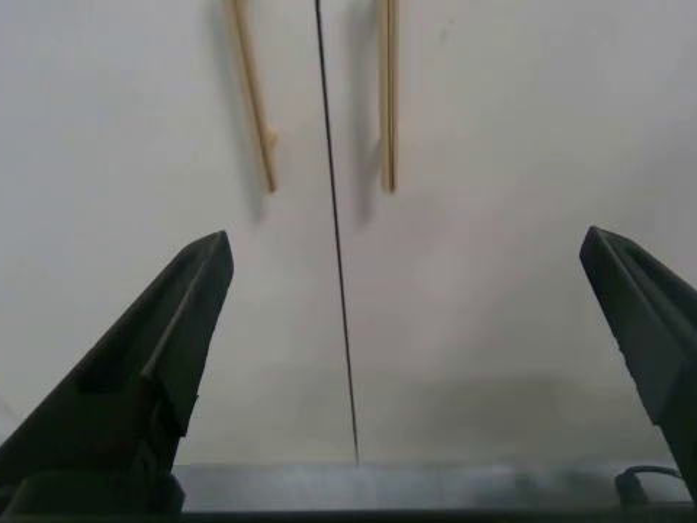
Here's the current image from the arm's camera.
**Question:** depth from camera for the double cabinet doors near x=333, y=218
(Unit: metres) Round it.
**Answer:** about 0.33 m

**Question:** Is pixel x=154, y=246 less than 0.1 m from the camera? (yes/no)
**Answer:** no

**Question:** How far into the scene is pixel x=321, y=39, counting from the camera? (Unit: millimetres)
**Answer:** about 253 mm

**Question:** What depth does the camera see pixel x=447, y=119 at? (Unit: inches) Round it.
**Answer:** about 11 in

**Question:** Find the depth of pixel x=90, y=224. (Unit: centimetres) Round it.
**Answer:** about 33 cm

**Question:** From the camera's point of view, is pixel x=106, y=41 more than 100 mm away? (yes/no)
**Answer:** yes

